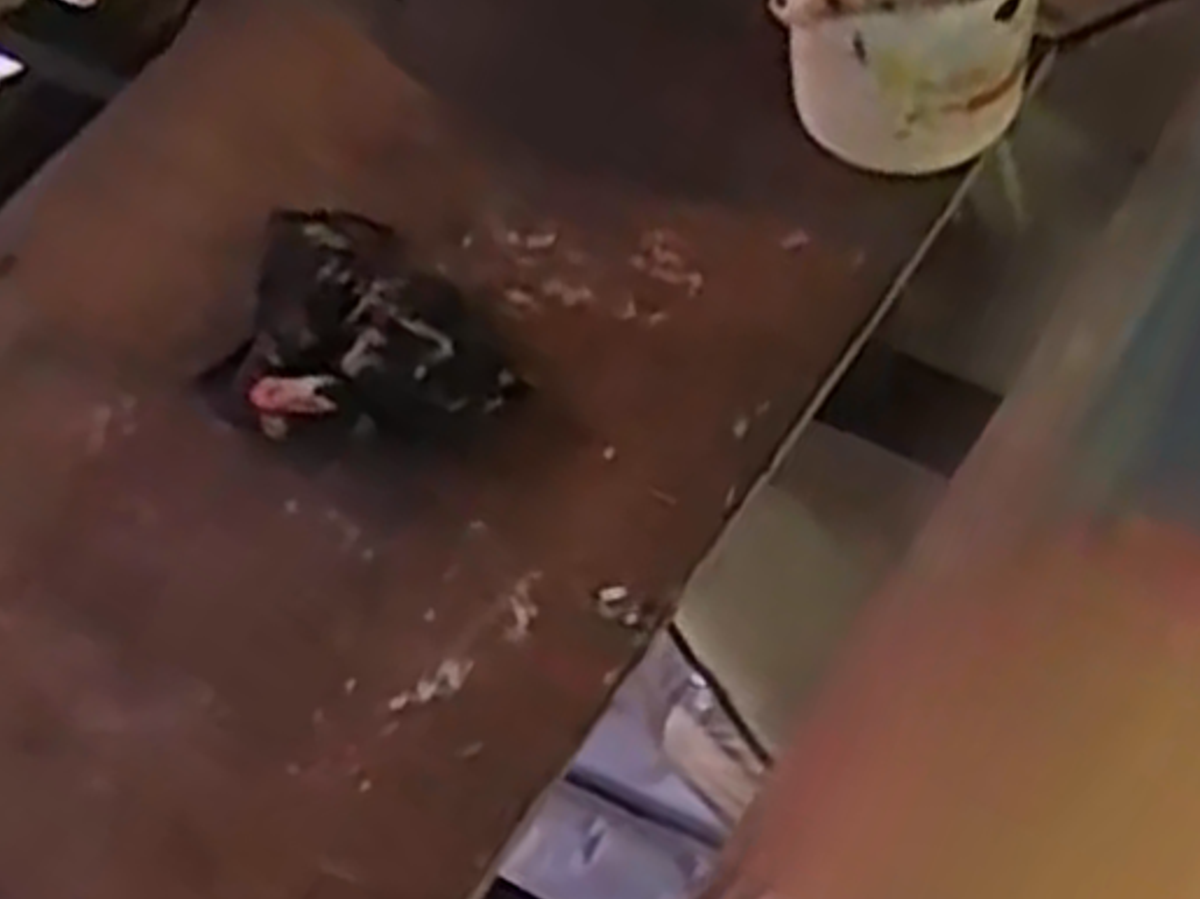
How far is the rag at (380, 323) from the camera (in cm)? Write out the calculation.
Endpoints: (196, 381), (525, 381)
Real span ≈ 14.5 cm
Apparent span = 525 - 196 = 329 px
Focal length ≈ 1700 px
Distance = focal length × real span / apparent span = 1700 × 14.5 / 329 = 74.9 cm
